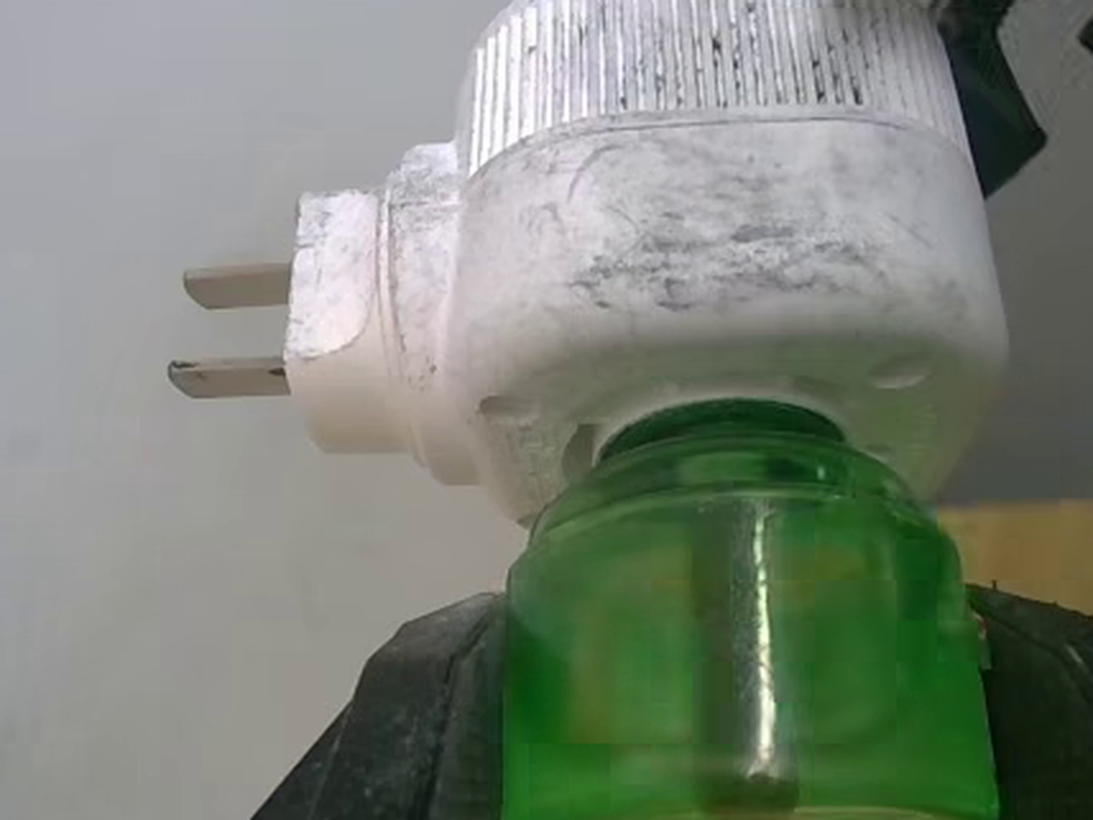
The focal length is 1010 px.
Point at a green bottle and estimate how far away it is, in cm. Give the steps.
Position in the image: (741, 668)
Opposite edges: (506, 634), (976, 634)
Apparent size = 976 - 506 = 470 px
Actual size ≈ 3.9 cm
Depth = focal length · actual size / apparent size = 1010 · 3.9 / 470 = 8.4 cm
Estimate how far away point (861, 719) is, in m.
0.076
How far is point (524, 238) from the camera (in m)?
0.085
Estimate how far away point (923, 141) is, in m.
0.088
